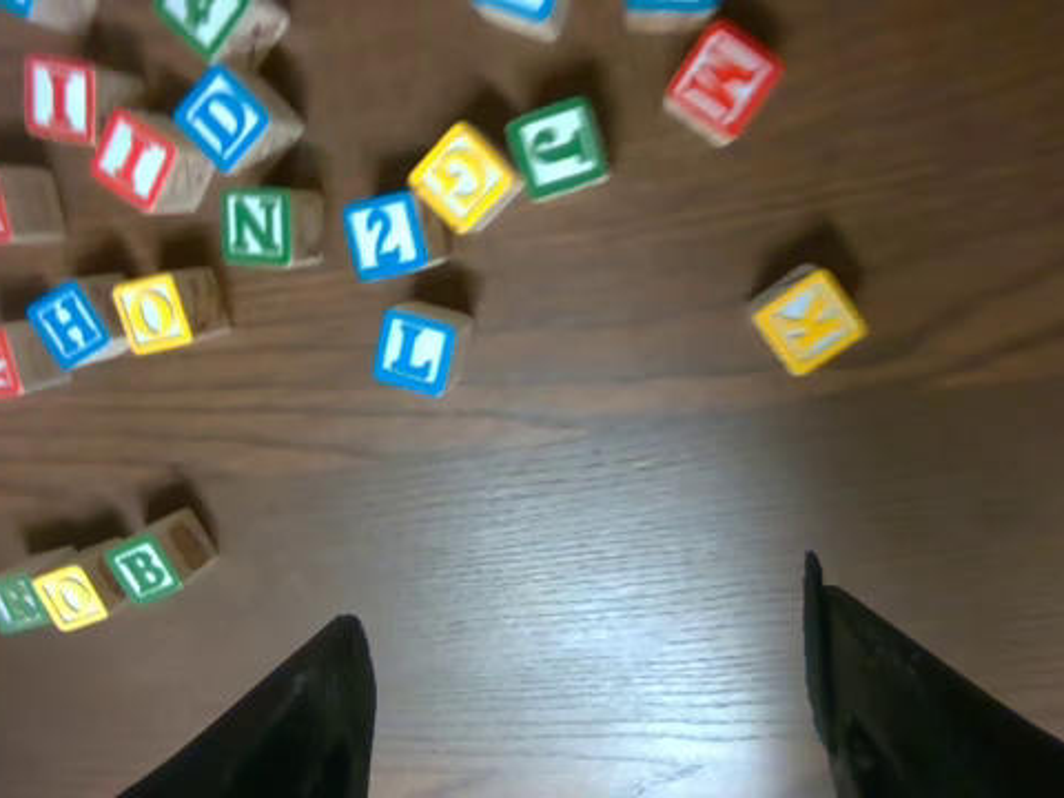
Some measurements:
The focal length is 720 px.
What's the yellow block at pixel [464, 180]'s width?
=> about 0.033 m
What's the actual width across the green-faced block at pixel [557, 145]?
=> about 0.032 m
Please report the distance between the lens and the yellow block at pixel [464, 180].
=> about 0.272 m
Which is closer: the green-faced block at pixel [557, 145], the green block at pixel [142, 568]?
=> the green-faced block
